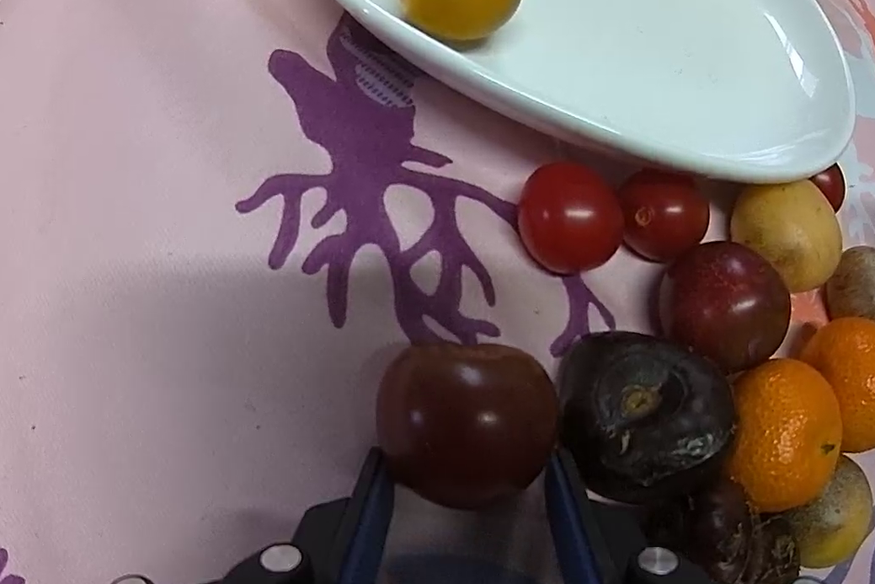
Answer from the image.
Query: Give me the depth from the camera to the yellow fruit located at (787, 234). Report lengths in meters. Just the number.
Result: 0.146
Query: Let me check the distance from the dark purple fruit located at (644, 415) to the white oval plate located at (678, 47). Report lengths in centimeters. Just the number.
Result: 16.0
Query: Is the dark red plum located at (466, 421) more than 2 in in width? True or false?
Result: False.
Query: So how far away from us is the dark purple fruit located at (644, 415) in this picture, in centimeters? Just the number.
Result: 11.6
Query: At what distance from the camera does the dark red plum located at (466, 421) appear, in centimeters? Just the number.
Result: 10.1
